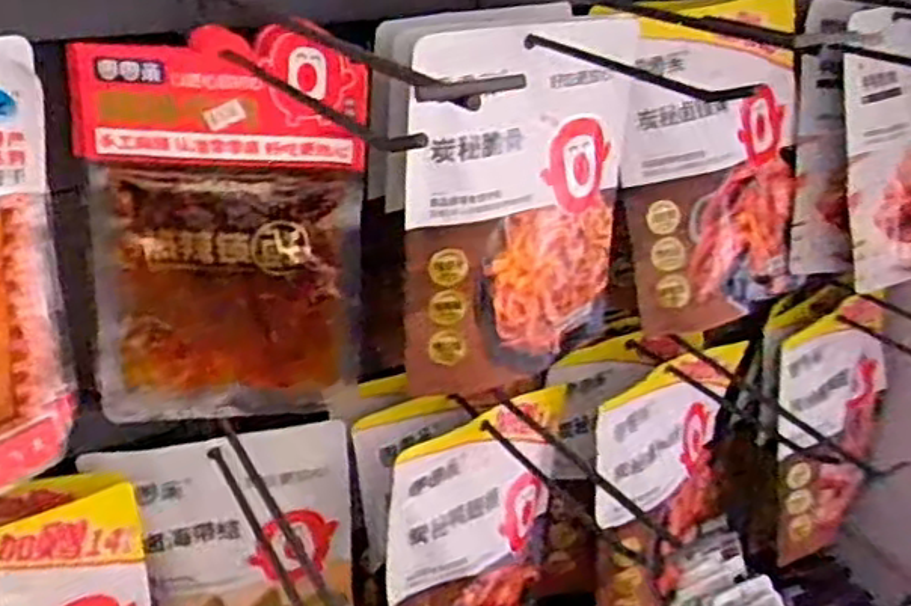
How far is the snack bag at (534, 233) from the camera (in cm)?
61.0
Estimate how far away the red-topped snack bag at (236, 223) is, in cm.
54.0
